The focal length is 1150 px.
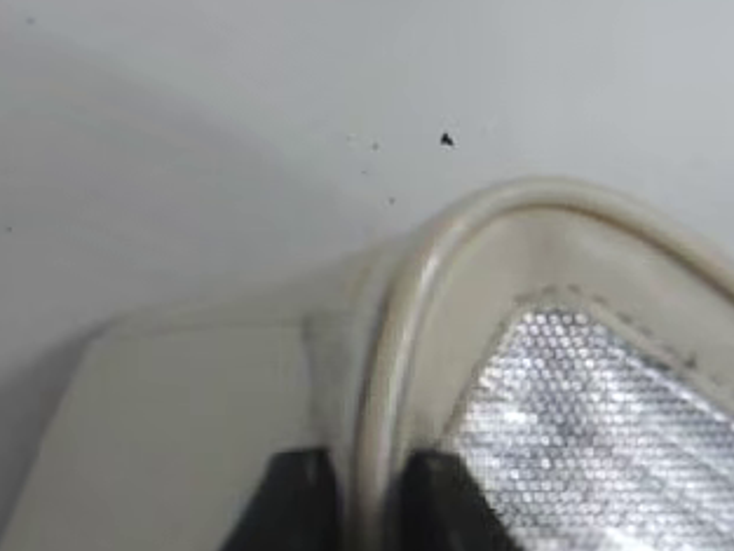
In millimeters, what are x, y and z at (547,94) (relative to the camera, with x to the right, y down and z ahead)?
(49, -49, 312)

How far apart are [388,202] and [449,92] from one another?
36 millimetres

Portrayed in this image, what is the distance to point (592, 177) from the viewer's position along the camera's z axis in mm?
313

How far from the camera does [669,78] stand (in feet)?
1.080

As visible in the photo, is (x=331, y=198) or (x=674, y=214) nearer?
(x=331, y=198)

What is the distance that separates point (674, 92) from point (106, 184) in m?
0.165

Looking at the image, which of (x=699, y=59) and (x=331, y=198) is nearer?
(x=331, y=198)

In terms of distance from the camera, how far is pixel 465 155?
0.300 m

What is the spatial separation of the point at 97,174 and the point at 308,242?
0.053m

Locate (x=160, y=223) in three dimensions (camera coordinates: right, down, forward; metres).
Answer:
(-0.048, -0.012, 0.265)

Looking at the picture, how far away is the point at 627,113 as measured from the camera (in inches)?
12.69

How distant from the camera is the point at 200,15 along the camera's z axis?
10.83 inches

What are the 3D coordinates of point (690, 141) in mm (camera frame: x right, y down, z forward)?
(92, -38, 329)

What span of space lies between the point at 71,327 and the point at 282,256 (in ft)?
0.173

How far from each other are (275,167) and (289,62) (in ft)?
0.089

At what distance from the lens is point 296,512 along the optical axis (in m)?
0.102

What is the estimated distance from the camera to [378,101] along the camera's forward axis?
29.1cm

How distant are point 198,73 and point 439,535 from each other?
194 millimetres

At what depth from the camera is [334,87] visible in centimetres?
28.7

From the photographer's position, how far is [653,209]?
30.4cm
